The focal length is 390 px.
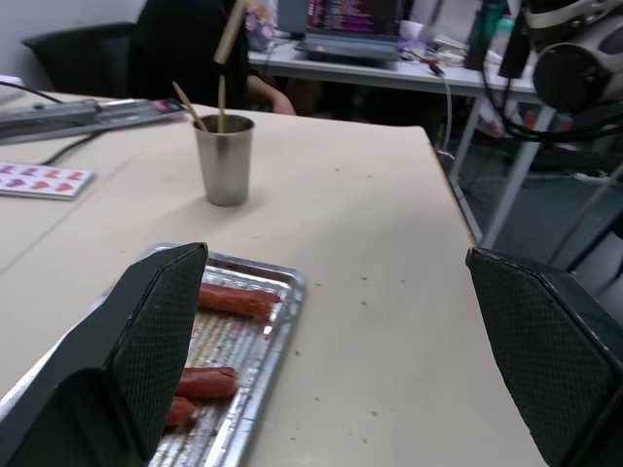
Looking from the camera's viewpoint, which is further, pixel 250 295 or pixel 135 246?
pixel 135 246

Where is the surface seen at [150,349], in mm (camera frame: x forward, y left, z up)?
(66, 27, -20)

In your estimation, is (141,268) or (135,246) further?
(135,246)

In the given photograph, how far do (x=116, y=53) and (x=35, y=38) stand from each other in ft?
0.547

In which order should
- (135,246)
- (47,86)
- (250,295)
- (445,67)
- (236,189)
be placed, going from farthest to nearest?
(445,67) > (47,86) > (236,189) > (135,246) > (250,295)

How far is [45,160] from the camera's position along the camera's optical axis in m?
0.470

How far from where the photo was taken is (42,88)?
78.2 cm

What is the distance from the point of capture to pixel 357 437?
216 mm

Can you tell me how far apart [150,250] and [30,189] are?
18.5cm

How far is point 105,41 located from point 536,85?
0.899m

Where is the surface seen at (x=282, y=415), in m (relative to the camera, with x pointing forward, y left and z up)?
(0.221, 0.015, -0.104)

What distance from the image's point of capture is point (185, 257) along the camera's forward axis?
0.276ft

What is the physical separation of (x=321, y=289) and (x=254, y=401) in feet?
0.360

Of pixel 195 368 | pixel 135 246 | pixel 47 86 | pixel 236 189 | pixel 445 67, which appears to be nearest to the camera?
pixel 195 368

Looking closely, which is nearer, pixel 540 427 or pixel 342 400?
pixel 540 427

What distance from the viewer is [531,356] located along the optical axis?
0.242 ft

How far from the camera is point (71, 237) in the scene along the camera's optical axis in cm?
34.8

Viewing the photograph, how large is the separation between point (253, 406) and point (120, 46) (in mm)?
951

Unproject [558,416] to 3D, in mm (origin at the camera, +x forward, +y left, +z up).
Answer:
(66, -44, -32)

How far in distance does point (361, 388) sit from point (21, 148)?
522 millimetres

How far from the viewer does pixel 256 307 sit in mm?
274

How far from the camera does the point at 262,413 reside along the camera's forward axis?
22.3 cm

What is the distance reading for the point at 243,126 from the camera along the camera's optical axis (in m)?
0.437
